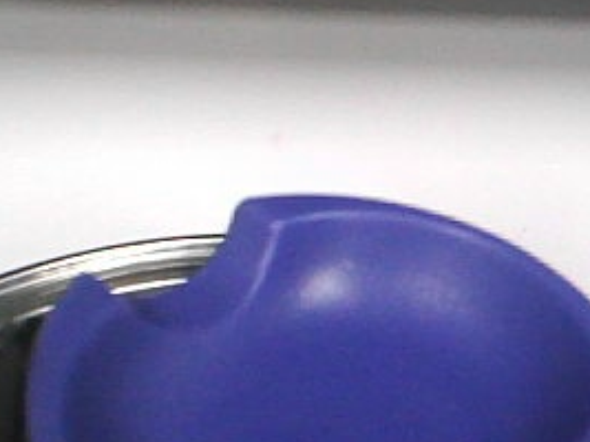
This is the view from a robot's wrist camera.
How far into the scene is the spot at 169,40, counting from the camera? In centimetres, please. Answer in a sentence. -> The depth is 40.1 centimeters.
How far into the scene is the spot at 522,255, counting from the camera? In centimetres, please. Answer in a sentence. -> The depth is 12.6 centimeters.
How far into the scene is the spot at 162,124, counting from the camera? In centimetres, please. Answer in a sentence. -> The depth is 41.3 centimeters.
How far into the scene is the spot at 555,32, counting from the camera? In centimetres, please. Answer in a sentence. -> The depth is 41.1 centimeters.
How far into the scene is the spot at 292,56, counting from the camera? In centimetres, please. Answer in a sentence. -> The depth is 40.7 centimeters.
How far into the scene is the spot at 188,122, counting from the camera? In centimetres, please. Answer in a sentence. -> The depth is 41.4 centimeters.
